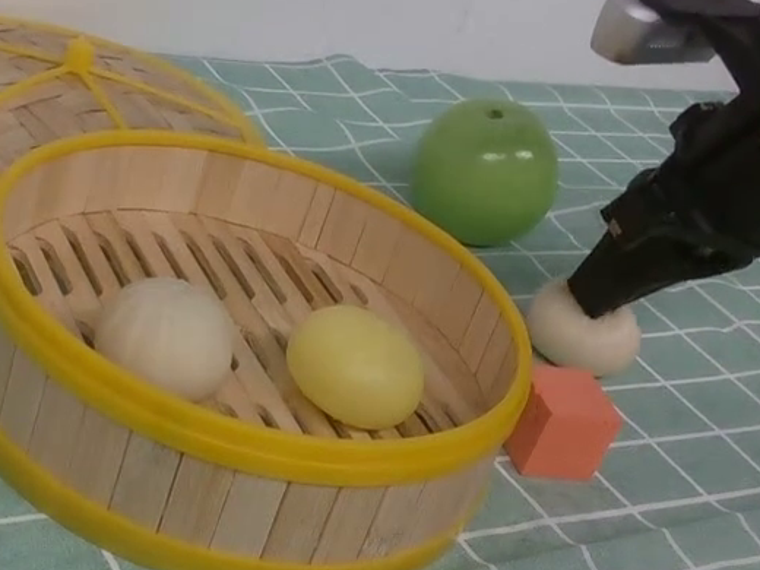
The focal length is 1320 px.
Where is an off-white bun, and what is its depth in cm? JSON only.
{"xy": [589, 344], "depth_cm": 59.6}
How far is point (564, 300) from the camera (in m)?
0.604
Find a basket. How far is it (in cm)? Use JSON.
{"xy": [252, 497], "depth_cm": 42.8}
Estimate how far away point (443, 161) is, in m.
0.712
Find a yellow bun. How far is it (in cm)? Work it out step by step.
Pixel: (355, 366)
Edges: (299, 327), (417, 406)
Size in pixels = √((417 − 299)² + (406 − 327)²) = 142 px
Physical size ≈ 5.4 cm
Depth = focal length × physical size ÷ size in pixels = 1320 × 5.4 ÷ 142 = 50.2 cm
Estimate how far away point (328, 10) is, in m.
0.877
